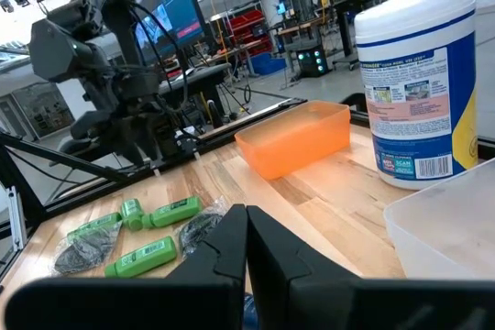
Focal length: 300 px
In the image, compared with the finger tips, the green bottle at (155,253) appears lower.
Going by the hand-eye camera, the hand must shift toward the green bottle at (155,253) down.
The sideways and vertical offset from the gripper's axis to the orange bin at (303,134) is 125 millimetres right and 62 millimetres down.
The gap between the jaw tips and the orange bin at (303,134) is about 390 millimetres.
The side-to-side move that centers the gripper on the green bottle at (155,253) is 93 millimetres left.
